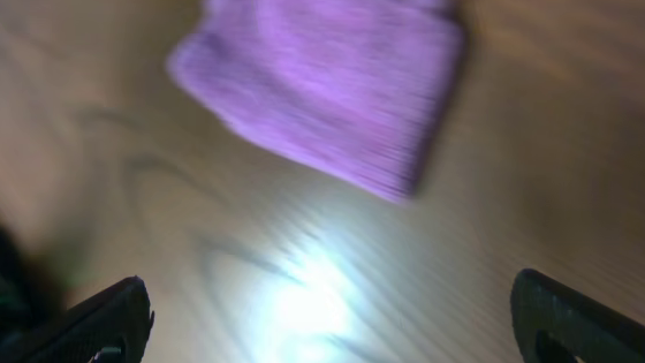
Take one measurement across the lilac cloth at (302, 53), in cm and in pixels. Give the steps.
Physical span ≈ 15.1 cm
Edge pixels: (206, 18), (440, 104)
Span in pixels = √((440 − 206)² + (104 − 18)²) = 249 px
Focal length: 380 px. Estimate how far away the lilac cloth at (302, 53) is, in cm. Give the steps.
Depth = focal length × physical span / span in pixels = 380 × 15.1 / 249 = 23.0 cm
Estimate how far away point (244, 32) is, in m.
0.227
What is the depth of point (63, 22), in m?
0.398
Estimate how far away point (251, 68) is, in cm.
22.5
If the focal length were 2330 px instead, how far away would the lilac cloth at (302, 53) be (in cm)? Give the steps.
Depth = focal length × physical span / span in pixels = 2330 × 15.1 / 249 = 141.3 cm
